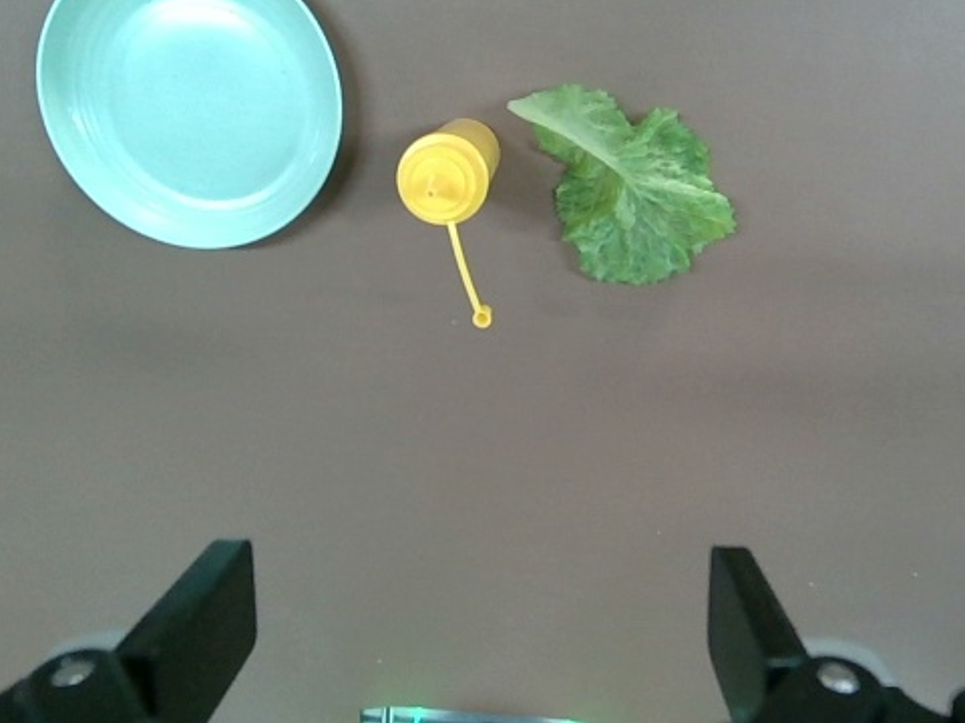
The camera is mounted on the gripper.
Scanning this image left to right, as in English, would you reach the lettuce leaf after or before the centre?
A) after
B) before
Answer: A) after
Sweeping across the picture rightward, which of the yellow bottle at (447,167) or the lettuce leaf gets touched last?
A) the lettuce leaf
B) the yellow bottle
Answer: A) the lettuce leaf
